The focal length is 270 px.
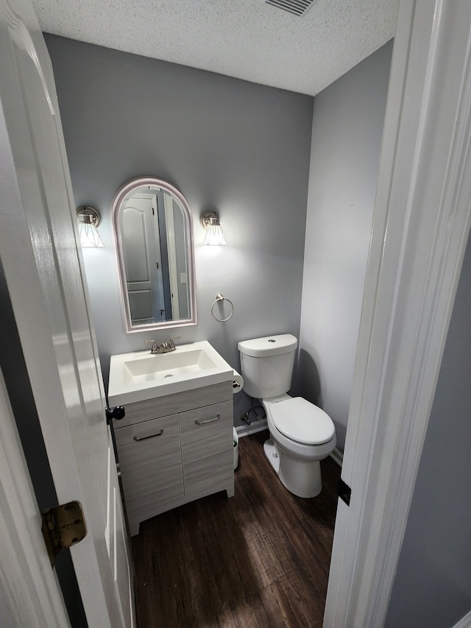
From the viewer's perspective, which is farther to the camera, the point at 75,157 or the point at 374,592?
the point at 75,157

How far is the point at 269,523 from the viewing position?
1.46m

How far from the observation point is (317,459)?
4.84 feet

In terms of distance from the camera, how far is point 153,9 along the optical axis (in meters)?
1.07

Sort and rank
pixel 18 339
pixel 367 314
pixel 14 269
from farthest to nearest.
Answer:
pixel 367 314
pixel 18 339
pixel 14 269

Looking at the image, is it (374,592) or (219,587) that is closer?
(374,592)

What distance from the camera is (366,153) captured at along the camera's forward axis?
144 centimetres

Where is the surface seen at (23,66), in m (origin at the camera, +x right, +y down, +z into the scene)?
(-0.31, -0.36, 0.39)

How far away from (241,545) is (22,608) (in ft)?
4.30

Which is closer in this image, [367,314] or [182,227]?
[367,314]

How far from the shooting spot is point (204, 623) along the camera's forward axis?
1.09 m

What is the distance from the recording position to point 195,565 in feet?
4.20

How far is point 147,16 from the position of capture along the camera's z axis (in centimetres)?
110

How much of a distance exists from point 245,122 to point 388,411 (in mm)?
1728

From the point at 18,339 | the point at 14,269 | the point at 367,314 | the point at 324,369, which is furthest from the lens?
the point at 324,369

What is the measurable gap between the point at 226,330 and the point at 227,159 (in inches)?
42.5

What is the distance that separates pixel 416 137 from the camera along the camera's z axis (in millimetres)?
454

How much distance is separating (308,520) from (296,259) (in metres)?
1.63

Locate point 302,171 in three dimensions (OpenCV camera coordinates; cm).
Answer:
(46, -98, 183)

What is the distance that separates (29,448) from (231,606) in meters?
1.29

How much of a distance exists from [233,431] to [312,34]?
201 cm

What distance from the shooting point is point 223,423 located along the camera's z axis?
4.78 ft

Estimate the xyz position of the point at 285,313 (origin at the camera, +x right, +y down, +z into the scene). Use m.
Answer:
(0.38, -0.01, 2.04)
